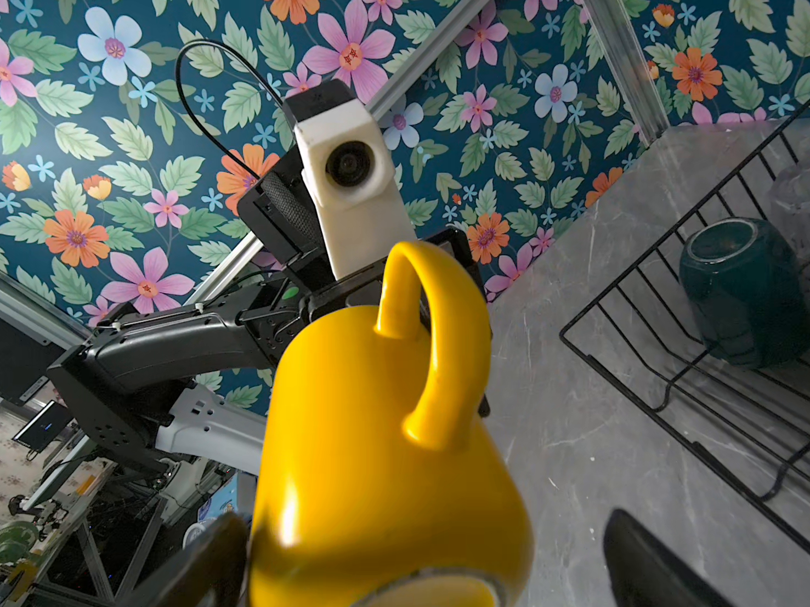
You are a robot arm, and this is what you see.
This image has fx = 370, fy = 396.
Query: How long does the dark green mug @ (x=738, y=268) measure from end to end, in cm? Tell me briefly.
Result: 12.7cm, roughly.
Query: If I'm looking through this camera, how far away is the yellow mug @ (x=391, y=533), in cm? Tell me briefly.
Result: It's 7.9cm away.
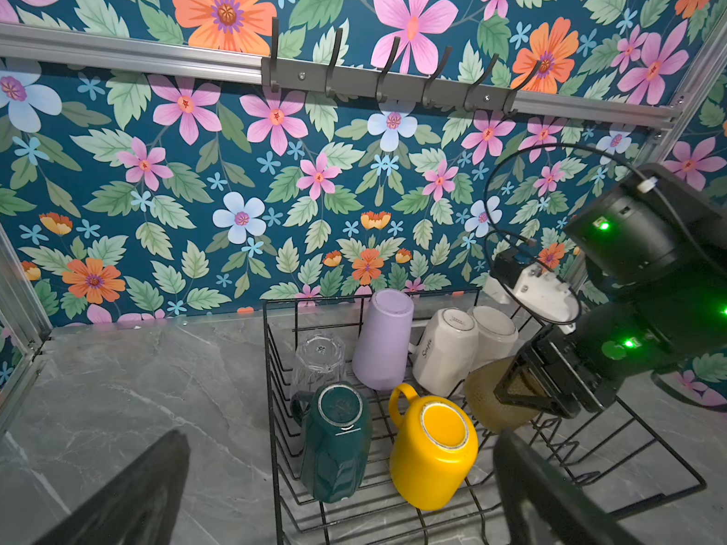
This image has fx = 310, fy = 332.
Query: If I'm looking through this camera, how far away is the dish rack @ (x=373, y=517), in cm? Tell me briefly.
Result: It's 36.5cm away.
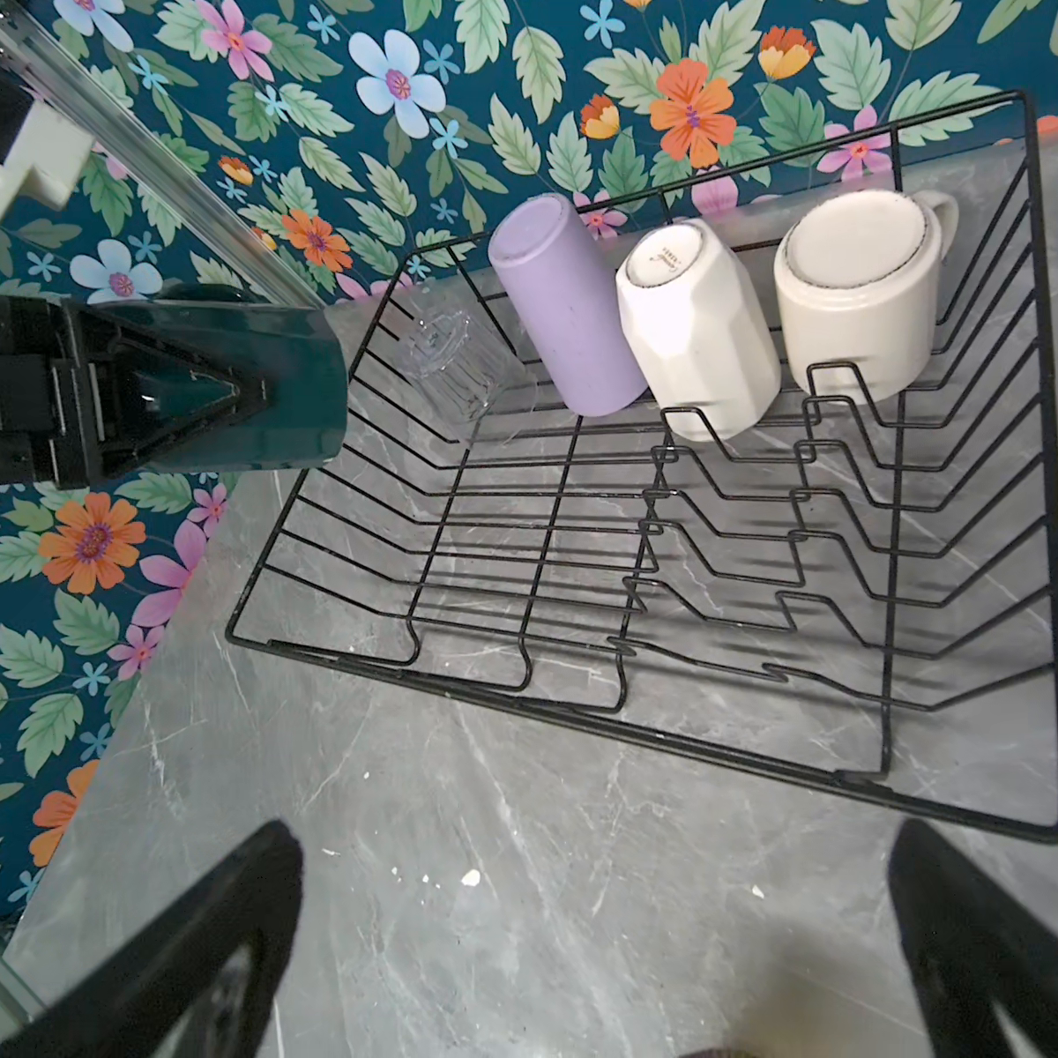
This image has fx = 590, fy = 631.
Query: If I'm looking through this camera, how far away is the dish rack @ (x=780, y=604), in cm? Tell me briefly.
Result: It's 34.5cm away.
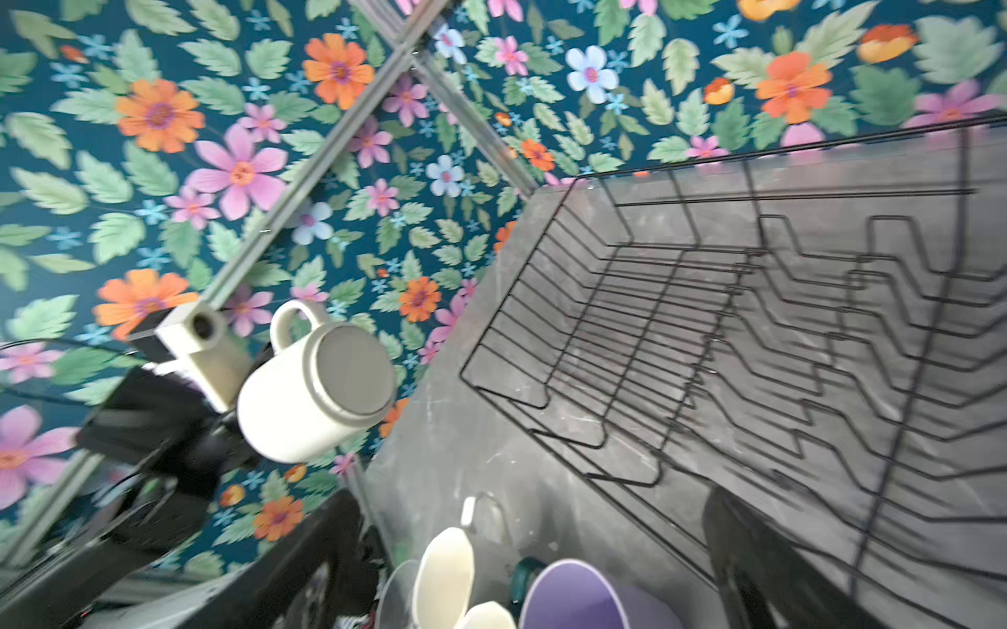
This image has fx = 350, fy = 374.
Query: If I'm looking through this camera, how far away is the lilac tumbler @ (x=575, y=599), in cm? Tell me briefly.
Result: It's 27.6cm away.
